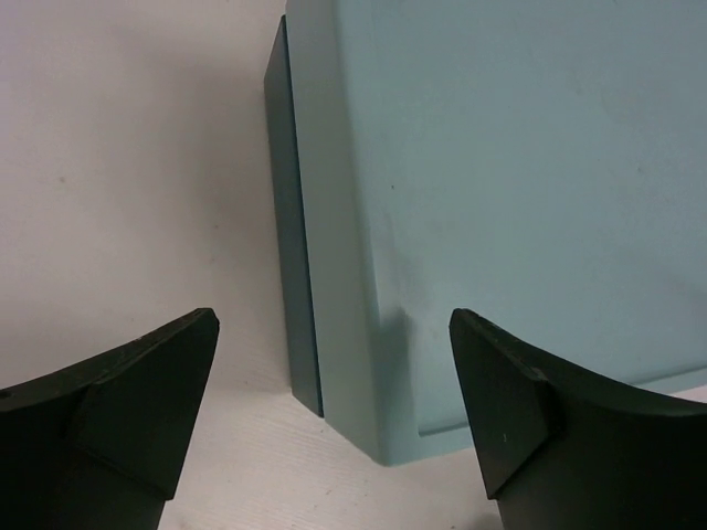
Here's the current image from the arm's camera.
Work out how far the surface at (557, 99) is from the surface at (73, 97). Roughly is fine.
Answer:
~0.29 m
What's the camera's distance to the surface at (660, 373)? Roughly is fine.
Answer:
The surface at (660, 373) sits about 0.21 m away.
How far does the surface at (208, 451) lie from the point of view of this shot? Roughly is fine.
Answer:
The camera is 0.28 m from the surface at (208, 451).
What is the true 3D distance from the surface at (208, 451) to the surface at (454, 182)? Roughly is fine.
Answer:
approx 0.23 m
Between the surface at (454, 182) and the surface at (400, 409), which is at greater depth?
Answer:
The surface at (454, 182) lies farther out.
